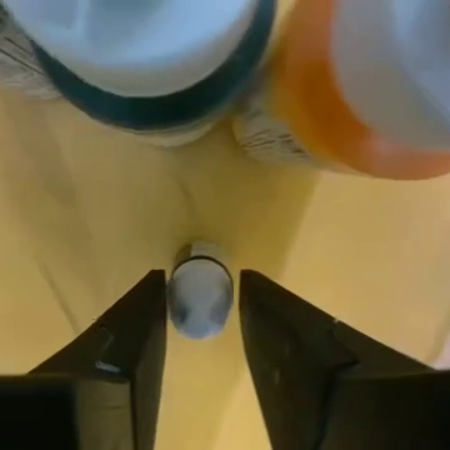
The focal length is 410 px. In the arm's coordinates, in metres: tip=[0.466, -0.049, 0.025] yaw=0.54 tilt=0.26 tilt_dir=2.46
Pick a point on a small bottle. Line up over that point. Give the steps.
Small bottle: at (200, 290)
Going straight down, the gripper lands at: (210, 291)
Offset right in the picture ≈ -0.002 m
Offset up in the picture ≈ 0.002 m
Picture right, in the arm's axes = (cos(yaw), sin(yaw)) = (cos(0.54), sin(0.54)) = (0.858, 0.514)
Picture up, in the arm's axes = (-sin(yaw), cos(yaw)) = (-0.514, 0.858)
Move = offset right × picture right + offset up × picture up = -0.002 × (0.858, 0.514) + 0.002 × (-0.514, 0.858) = (-0.003, 0.001) m
Goal = tip + move = (0.466, -0.049) + (-0.003, 0.001) = (0.463, -0.048) m
Length of the move = √((-0.003)² + 0.001²) = 0.003 m
Lined up before the move (within 0.02 m)? 0.003 < 0.02, so yes
